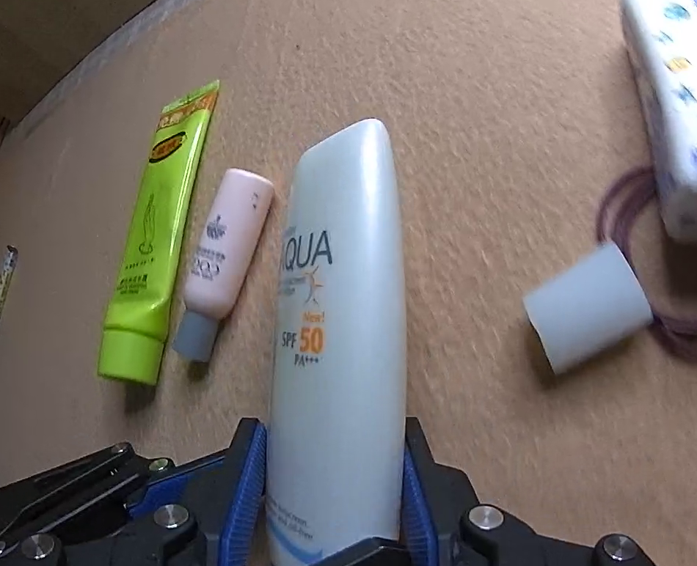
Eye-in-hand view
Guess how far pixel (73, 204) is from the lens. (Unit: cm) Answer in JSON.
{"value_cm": 27.6}
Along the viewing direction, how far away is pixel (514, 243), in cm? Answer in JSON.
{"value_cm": 12.1}
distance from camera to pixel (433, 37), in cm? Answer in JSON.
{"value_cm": 15.2}
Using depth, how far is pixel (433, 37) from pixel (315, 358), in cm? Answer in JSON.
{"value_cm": 12.8}
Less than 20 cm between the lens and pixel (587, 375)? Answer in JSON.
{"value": true}
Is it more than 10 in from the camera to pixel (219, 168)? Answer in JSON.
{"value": false}
